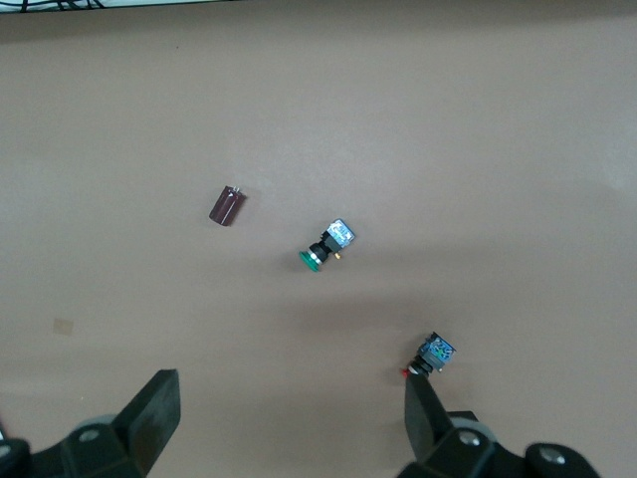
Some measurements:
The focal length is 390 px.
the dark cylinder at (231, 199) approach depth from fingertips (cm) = 38.3
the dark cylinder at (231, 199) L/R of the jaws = left
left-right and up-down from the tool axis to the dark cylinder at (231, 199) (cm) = left 11.0 and up 7.3
